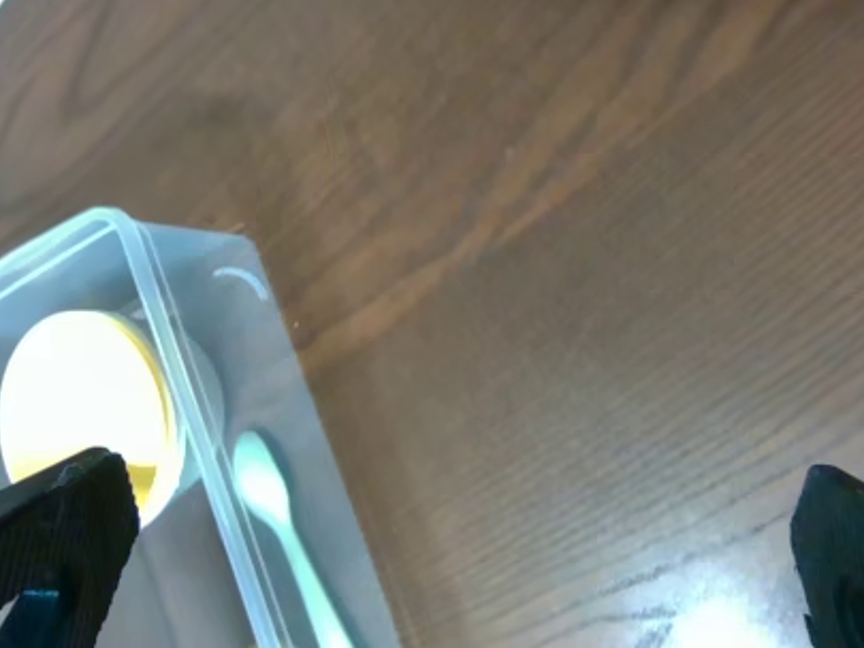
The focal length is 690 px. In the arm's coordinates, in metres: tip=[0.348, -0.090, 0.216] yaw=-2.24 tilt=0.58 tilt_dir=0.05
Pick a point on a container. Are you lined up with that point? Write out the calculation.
Container: pixel (173, 276)
Spot straight below the gripper: (663, 342)
Error right in the image ≈ -0.201 m
Error up in the image ≈ 0.027 m
Image right, in the arm's axes = (cos(yaw), sin(yaw)) = (cos(-2.24), sin(-2.24)) = (-0.620, -0.784)
Image up, in the arm's axes = (-sin(yaw), cos(yaw)) = (0.784, -0.620)
Move = error right × image right + error up × image up = -0.201 × (-0.620, -0.784) + 0.027 × (0.784, -0.620) = (0.146, 0.141) m
Target = tip + move = (0.348, -0.090) + (0.146, 0.141) = (0.494, 0.051) m
Distance to move = √(0.146² + 0.141²) = 0.203 m
Lined up (within 0.02 m)? 0.203 ≥ 0.02, so no
